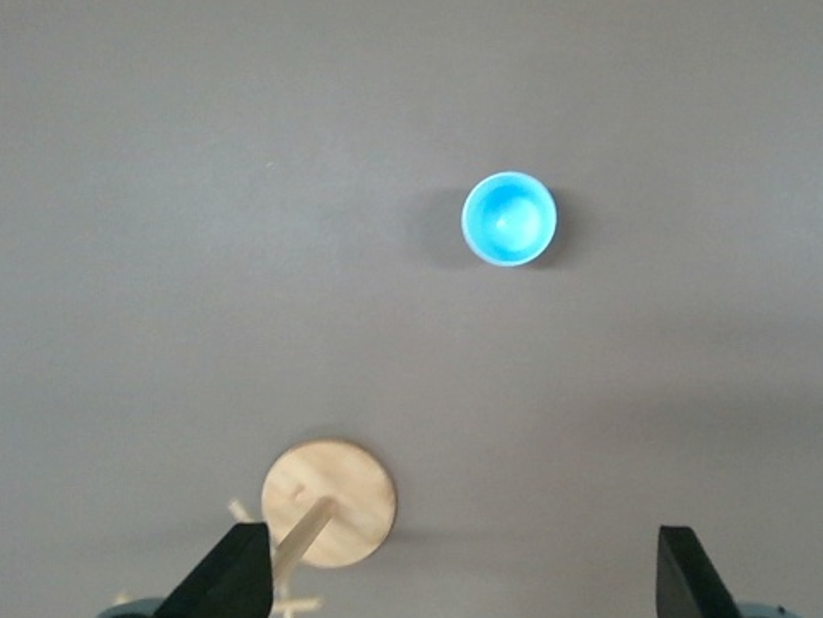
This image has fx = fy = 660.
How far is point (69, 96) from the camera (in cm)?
63.2
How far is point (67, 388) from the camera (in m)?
0.66
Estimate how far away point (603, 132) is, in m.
0.62
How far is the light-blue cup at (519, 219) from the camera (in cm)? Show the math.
Actual size: about 8.2 cm
Opposite edges: (461, 219), (555, 219)
Size in the image = 555 - 461 = 94 px
Depth = focal length * actual size / size in the image = 660 * 8.2 / 94 = 57.6 cm
